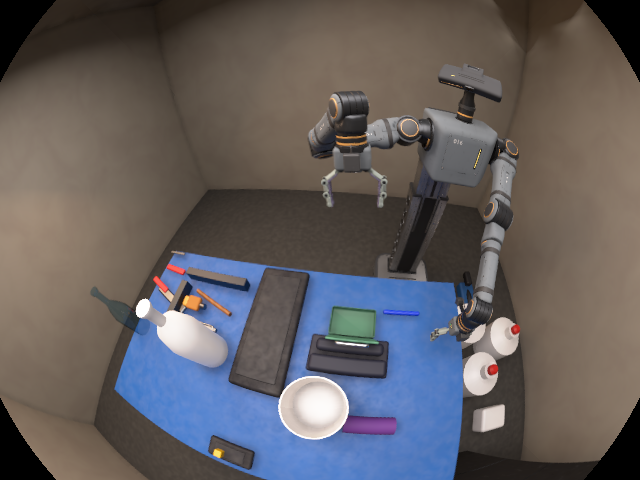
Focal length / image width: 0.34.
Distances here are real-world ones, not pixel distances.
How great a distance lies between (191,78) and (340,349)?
279.2 cm

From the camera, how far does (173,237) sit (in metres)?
2.25

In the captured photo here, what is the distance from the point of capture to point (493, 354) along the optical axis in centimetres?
101.3

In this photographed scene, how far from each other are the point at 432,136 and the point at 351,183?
1.89 metres

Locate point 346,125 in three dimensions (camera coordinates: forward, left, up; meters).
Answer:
(0.360, -0.049, 0.214)

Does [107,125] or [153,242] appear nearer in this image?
[107,125]

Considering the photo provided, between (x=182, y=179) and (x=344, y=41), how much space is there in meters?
2.41

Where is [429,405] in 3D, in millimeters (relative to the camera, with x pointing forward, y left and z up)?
(550, -401, -607)

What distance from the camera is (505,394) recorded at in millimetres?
902

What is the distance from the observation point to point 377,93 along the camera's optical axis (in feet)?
5.26

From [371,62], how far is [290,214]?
5.792ft

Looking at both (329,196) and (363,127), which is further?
(329,196)

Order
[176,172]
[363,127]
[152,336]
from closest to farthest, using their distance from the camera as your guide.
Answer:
[363,127] < [152,336] < [176,172]

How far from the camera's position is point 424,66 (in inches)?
50.77

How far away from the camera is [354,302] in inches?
34.31

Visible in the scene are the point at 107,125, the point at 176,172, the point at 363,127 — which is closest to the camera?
the point at 363,127

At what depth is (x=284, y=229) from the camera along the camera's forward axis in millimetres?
2197

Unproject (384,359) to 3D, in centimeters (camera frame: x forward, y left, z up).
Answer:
(68.1, -23.7, -43.9)

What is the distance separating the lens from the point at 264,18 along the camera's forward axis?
1.13 metres

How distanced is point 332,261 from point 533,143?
2.24 metres

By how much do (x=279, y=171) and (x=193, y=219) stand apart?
4.181 feet

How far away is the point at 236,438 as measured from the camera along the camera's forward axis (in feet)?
1.65

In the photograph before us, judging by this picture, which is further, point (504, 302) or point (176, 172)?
point (176, 172)
